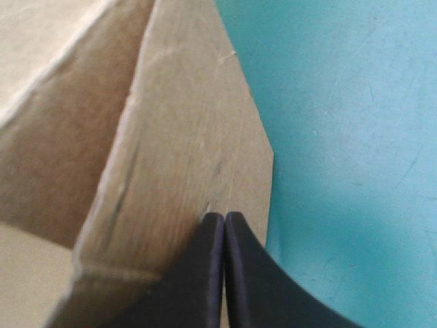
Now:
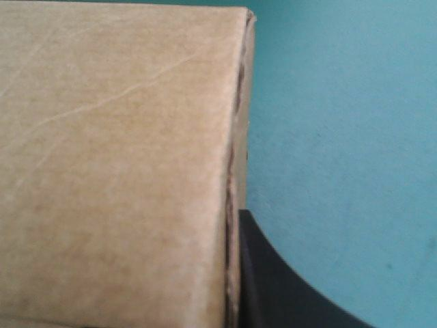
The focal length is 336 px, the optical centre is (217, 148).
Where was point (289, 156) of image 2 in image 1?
[341, 53]
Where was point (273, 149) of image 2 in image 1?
[321, 51]
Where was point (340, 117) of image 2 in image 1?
out of view
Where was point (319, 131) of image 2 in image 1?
[375, 14]
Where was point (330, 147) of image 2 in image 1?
[391, 30]
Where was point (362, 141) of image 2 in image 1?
[432, 12]
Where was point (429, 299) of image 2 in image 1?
out of view
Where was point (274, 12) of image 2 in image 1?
out of view
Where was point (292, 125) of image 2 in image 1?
[340, 16]
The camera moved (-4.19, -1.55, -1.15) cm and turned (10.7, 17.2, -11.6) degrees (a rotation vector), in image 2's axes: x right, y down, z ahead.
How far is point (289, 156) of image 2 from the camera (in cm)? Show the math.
Same point in image 1: (341, 53)
Lens distortion: small
With the camera's turn undone = (341, 53) rotated by (-10.7, -17.2, 11.6) degrees = (242, 136)
Parallax in x = 242 - 289 = -47 px
Pixels from centre = 242 - 217 = 25 px
Depth = (focal length × move right - pixels from centre × move ahead) / parallax = (336 × (-4.19) - 25 × (-1.15)) / (-47) = (-1407.84 - (-28.75)) / (-47) = -1379.09 / (-47) = 29.3 cm
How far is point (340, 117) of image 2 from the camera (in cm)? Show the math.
Same point in image 1: out of view, so can't triangulate
Estimated depth ≈ 29.4 cm
